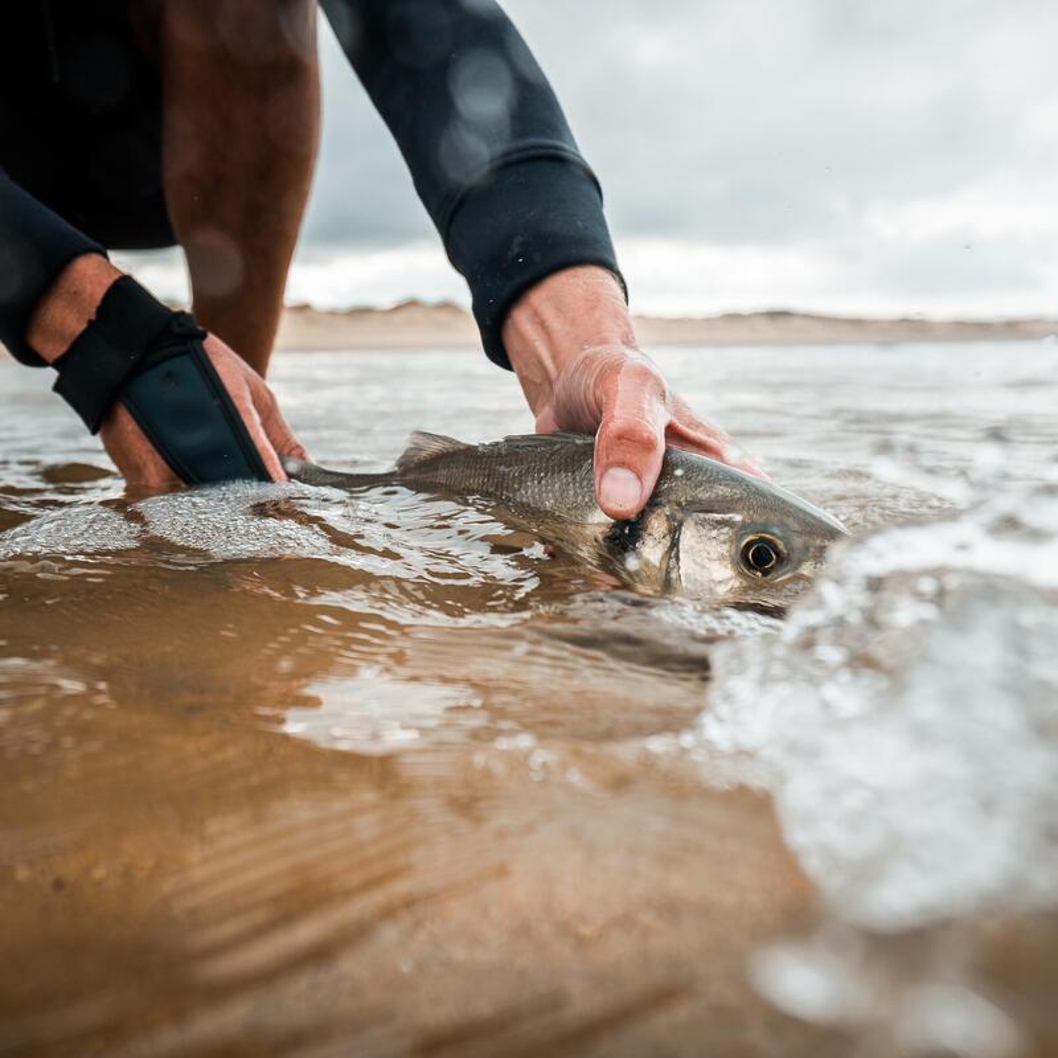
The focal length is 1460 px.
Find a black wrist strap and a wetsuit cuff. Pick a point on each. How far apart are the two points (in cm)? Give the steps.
Black wrist strap: pixel (159, 386), depth ~ 85.3 cm
Wetsuit cuff: pixel (525, 237), depth ~ 84.0 cm
Gap across the image ~ 23.0 cm
Depth gap = 85.3 - 84.0 = 1.3 cm
Distance = sqrt(gap across the image**2 + depth gap**2) = sqrt(23.0**2 + 1.3**2) = 23.0 cm
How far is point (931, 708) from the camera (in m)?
0.517
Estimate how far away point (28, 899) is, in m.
0.465
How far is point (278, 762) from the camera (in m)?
0.510
